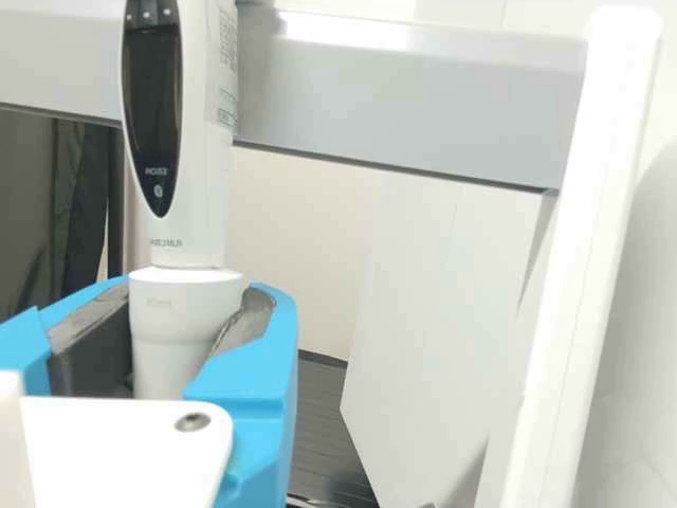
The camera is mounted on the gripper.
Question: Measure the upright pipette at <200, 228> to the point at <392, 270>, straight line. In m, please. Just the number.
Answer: 0.305

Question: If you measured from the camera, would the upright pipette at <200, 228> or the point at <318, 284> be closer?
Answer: upright pipette at <200, 228>

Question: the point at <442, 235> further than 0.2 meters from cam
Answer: yes

